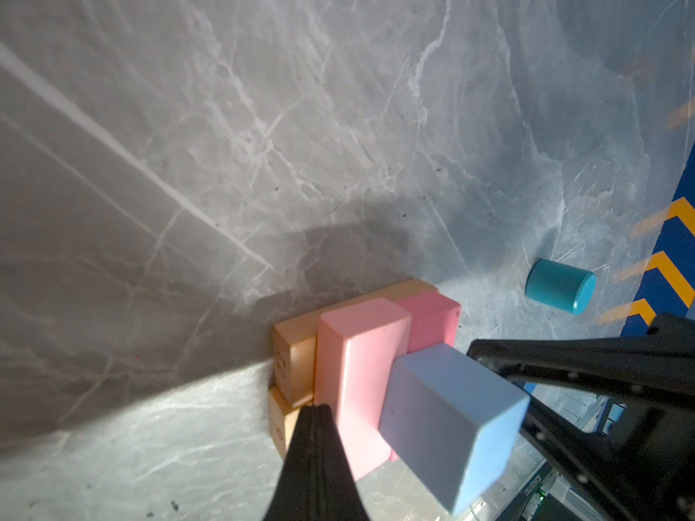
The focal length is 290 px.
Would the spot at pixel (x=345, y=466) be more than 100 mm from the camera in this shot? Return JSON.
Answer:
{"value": false}
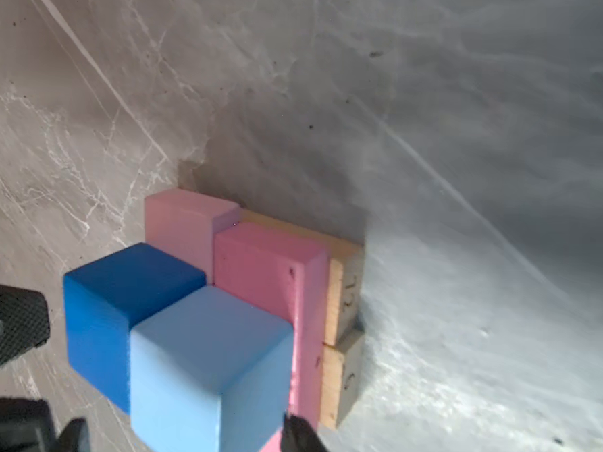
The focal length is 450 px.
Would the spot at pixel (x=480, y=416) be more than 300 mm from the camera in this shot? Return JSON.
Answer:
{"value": false}
